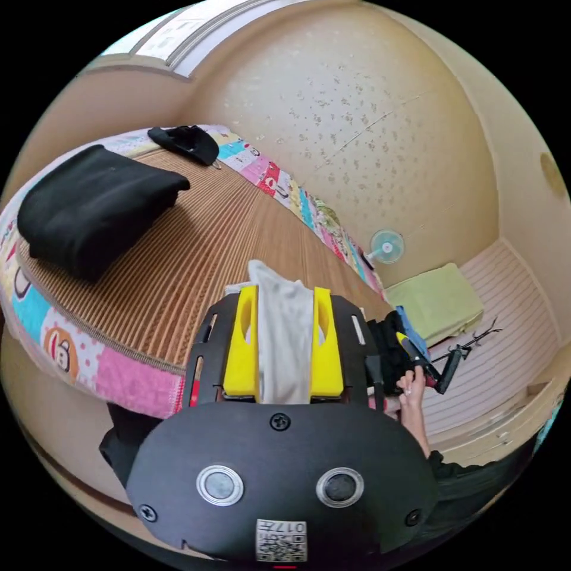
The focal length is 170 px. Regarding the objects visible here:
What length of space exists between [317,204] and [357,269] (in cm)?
76.4

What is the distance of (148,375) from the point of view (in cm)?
17.7

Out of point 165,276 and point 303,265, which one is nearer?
point 165,276

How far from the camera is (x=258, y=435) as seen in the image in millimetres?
42

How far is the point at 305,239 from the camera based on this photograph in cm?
86.7

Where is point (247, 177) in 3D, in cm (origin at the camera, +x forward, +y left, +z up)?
(80.5, 22.5, 63.9)

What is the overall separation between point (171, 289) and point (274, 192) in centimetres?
93.1

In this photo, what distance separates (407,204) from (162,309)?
7.849 feet

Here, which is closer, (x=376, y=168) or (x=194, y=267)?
(x=194, y=267)

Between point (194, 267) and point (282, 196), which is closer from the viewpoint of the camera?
point (194, 267)

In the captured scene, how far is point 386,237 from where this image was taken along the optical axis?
1664mm

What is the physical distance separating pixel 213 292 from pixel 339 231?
60.21 inches

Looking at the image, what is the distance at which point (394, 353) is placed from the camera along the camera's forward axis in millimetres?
694

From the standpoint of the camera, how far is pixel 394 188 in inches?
57.44

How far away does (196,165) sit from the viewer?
53.3cm

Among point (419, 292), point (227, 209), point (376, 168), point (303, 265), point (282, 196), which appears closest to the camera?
point (227, 209)

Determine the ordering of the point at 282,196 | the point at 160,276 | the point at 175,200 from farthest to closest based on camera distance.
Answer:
the point at 282,196 > the point at 175,200 > the point at 160,276

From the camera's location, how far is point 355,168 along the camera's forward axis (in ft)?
4.500

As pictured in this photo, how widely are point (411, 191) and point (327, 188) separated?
1037 millimetres

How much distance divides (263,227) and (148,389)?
618 mm

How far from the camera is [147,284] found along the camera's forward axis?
9.50 inches

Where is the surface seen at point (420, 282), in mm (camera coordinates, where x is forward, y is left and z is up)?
(2317, -2250, 155)

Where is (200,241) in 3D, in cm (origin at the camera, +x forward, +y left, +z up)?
(38.0, 21.7, 12.4)
